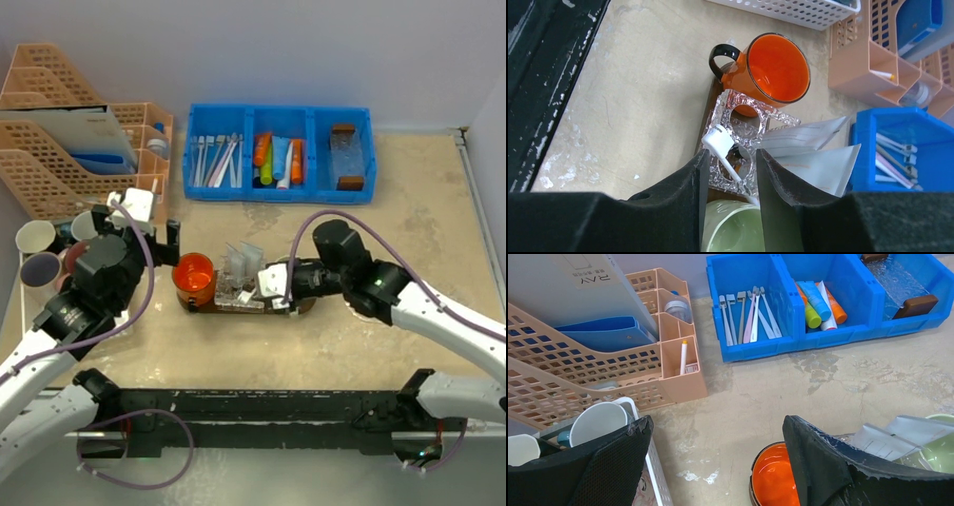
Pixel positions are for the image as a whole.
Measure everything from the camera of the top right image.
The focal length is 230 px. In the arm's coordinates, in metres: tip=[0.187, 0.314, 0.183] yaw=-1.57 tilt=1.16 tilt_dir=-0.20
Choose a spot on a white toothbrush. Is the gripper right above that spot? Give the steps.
White toothbrush: pixel (718, 142)
Spot straight below the gripper: (678, 167)
Offset right in the picture ~ 0.007 m
Offset up in the picture ~ 0.015 m
Picture right, in the arm's axes = (cos(yaw), sin(yaw)) = (cos(-1.57), sin(-1.57)) = (0.001, -1.000)
Picture up, in the arm's axes = (-sin(yaw), cos(yaw)) = (1.000, 0.001)
Move = offset right * picture right + offset up * picture up = 0.007 * (0.001, -1.000) + 0.015 * (1.000, 0.001) = (0.015, -0.007) m
Goal = tip + move = (0.187, 0.314) + (0.015, -0.007) = (0.202, 0.307) m
Length of the move = sqrt(0.015**2 + (-0.007)**2) = 0.017 m
Lined up (within 0.02 m)? 0.017 < 0.02, so yes
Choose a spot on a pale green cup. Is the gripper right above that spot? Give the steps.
Pale green cup: pixel (734, 230)
Spot straight below the gripper: (678, 167)
Offset right in the picture ~ 0.058 m
Offset up in the picture ~ -0.076 m
Picture right, in the arm's axes = (cos(yaw), sin(yaw)) = (cos(-1.57), sin(-1.57)) = (0.001, -1.000)
Picture up, in the arm's axes = (-sin(yaw), cos(yaw)) = (1.000, 0.001)
Move = offset right * picture right + offset up * picture up = 0.058 * (0.001, -1.000) + (-0.076) * (1.000, 0.001) = (-0.076, -0.058) m
Goal = tip + move = (0.187, 0.314) + (-0.076, -0.058) = (0.111, 0.256) m
Length of the move = sqrt((-0.076)**2 + (-0.058)**2) = 0.096 m
Lined up (within 0.02 m)? 0.096 >= 0.02, so no
